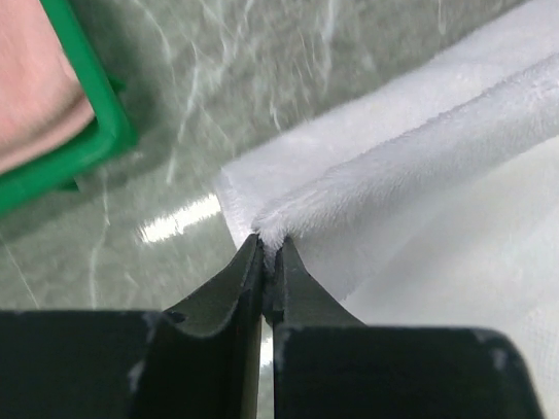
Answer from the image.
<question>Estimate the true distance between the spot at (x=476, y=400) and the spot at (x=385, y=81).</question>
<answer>around 25.8 cm</answer>
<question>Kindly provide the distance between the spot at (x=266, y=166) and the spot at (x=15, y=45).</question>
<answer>around 17.0 cm</answer>
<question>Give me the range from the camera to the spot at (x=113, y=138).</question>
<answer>around 21.1 cm</answer>
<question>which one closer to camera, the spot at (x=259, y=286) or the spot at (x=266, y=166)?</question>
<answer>the spot at (x=259, y=286)</answer>
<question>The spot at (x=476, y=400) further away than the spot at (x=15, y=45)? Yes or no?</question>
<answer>no</answer>
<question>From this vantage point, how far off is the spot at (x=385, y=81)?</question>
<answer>around 26.2 cm</answer>
